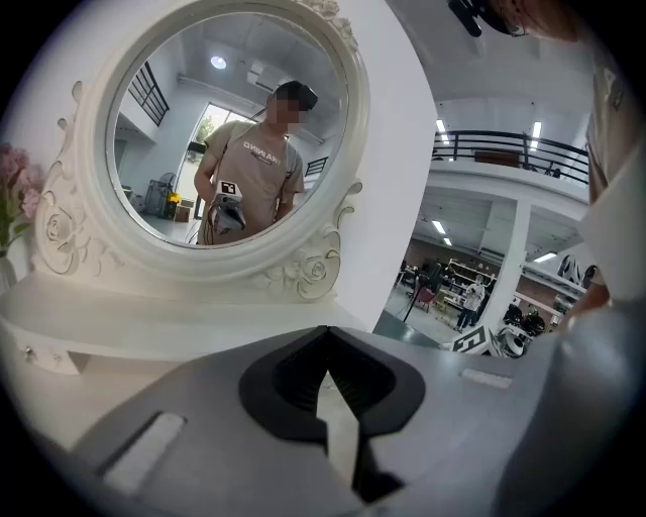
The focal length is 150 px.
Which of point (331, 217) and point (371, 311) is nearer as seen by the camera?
point (331, 217)

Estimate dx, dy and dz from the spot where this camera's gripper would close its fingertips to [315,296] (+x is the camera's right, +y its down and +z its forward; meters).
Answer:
(-0.033, 0.053, 0.267)

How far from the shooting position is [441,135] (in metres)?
2.003

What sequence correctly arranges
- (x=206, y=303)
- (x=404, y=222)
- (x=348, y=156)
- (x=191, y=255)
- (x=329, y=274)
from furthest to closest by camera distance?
(x=404, y=222), (x=329, y=274), (x=348, y=156), (x=206, y=303), (x=191, y=255)

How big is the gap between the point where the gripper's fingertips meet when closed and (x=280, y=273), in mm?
219

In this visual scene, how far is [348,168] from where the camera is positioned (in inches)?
11.97

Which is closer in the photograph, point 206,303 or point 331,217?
point 206,303

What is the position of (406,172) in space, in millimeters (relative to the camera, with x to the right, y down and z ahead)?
(314, -321, 510)

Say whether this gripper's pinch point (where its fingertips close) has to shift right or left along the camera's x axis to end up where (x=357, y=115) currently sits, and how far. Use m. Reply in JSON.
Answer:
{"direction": "right", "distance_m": 0.065}

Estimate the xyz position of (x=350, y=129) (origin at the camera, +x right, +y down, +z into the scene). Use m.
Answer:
(0.057, -0.280, 0.283)

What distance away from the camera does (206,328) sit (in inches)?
7.26

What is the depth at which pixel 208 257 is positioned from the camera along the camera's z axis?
21.0cm

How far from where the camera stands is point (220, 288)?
24.2 centimetres

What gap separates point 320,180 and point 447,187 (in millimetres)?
2614

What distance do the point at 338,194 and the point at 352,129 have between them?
157mm

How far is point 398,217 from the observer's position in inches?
22.46

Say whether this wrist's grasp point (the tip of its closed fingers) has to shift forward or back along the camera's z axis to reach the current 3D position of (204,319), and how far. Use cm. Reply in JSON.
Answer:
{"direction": "forward", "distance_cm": 8.9}

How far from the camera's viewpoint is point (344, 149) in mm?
294

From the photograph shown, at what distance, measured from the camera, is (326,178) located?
30.1 centimetres

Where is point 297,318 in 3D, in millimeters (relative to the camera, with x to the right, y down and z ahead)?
(-59, 135, 304)

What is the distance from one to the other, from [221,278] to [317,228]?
0.202 meters

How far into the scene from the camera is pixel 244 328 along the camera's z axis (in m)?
0.222

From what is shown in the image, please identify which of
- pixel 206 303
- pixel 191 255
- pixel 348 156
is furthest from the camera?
pixel 348 156

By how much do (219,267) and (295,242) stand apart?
0.141m

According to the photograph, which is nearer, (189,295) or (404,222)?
(189,295)

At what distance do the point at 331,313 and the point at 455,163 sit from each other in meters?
2.861

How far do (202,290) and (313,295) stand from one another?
0.797 feet
